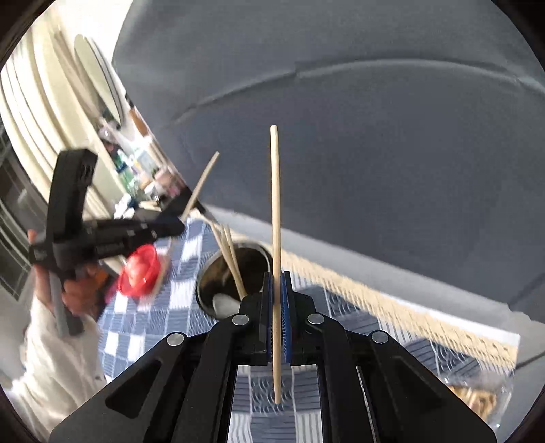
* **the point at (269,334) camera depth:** 7.6 cm
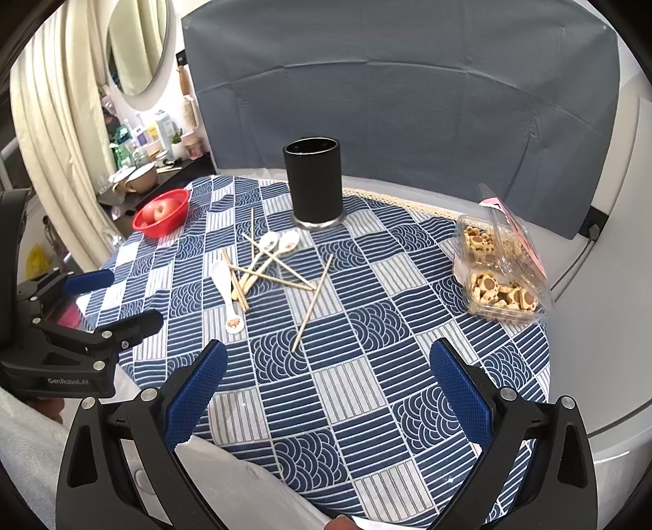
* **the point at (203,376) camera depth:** 8.7 cm
